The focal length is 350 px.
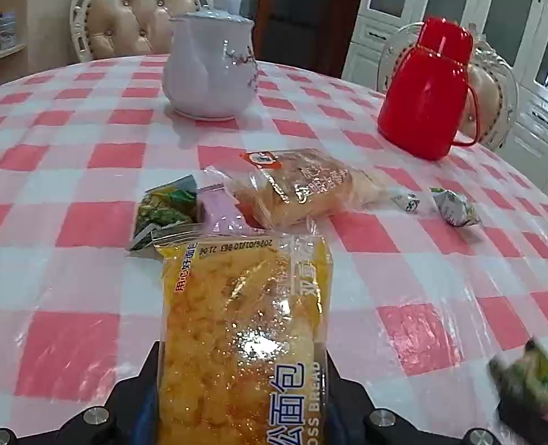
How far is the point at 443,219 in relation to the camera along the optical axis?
1.190ft

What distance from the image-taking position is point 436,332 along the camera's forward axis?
0.219 m

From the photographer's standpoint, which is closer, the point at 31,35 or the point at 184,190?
the point at 184,190

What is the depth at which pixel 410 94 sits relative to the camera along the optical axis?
49.0 centimetres

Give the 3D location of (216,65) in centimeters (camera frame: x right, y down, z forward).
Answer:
(-6.3, -18.7, 37.5)

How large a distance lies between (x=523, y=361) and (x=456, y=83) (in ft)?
1.516

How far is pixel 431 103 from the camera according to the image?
1.572ft

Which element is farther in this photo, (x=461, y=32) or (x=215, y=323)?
(x=461, y=32)

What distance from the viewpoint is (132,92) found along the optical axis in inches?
19.21

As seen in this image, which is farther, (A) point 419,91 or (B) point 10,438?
(A) point 419,91

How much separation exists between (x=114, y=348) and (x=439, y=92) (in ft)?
1.761

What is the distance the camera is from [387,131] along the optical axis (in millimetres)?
536

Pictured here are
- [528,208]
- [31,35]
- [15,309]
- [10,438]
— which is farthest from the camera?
[31,35]

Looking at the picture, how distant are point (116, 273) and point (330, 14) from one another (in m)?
2.445

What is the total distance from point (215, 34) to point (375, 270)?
0.315 meters

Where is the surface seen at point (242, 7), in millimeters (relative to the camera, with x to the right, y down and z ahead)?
(-140, -1185, 1624)

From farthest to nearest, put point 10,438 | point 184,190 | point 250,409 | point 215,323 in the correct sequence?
point 184,190 → point 215,323 → point 250,409 → point 10,438

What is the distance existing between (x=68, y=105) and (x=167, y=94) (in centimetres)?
16.2

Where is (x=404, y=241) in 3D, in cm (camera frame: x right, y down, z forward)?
(12.1, 1.5, 30.4)

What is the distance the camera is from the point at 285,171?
0.851 ft

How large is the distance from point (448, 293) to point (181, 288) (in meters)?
0.232

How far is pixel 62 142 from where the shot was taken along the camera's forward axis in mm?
325

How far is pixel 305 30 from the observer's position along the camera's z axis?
227.0 cm
